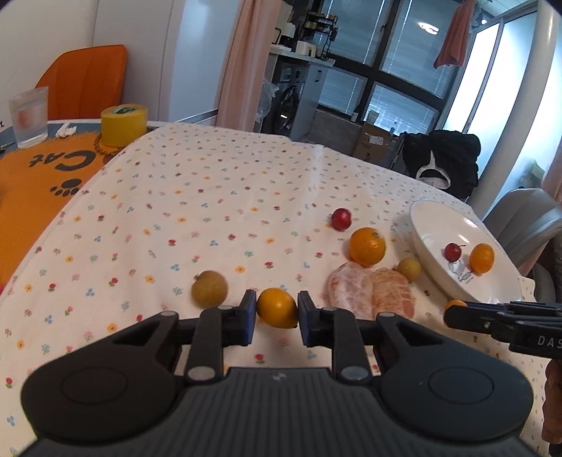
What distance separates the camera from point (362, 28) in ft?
6.520

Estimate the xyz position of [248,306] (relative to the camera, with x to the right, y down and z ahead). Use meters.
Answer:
(-0.014, 0.033, 0.118)

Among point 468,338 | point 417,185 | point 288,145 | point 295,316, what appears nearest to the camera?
point 295,316

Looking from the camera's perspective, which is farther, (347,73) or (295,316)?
(347,73)

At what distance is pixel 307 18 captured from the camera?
2.016 meters

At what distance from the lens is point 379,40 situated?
1.991 m

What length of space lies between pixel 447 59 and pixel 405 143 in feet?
4.010

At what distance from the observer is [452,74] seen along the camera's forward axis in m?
1.826

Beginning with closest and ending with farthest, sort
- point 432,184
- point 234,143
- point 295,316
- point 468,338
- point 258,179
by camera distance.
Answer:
point 295,316
point 468,338
point 258,179
point 234,143
point 432,184

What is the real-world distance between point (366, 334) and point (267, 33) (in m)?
1.274

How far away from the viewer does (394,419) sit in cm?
4.2

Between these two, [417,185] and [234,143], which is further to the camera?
[417,185]

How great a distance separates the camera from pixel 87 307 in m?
0.146

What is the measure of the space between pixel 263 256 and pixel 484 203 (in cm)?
136.8

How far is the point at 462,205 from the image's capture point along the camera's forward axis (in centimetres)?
50.3

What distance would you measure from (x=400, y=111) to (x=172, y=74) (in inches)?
97.33

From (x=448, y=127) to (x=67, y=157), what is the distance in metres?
2.661

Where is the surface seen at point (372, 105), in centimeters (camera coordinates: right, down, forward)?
(100.6, -139.3, 243.1)

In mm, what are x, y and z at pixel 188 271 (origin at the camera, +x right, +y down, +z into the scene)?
(-72, 29, 200)

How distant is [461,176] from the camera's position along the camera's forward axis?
3.262ft

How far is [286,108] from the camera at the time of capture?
175.1 cm

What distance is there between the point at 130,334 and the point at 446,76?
3.010 metres

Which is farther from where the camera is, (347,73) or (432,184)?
(347,73)
